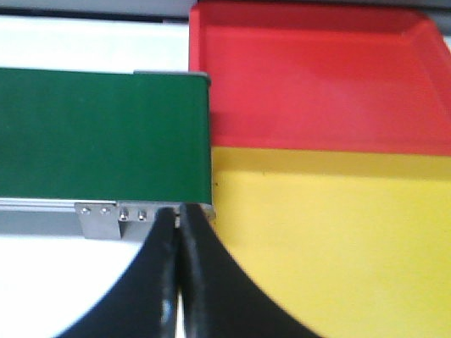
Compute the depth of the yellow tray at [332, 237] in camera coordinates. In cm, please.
39.2

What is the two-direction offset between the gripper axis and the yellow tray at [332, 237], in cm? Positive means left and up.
[-14.0, -16.5]

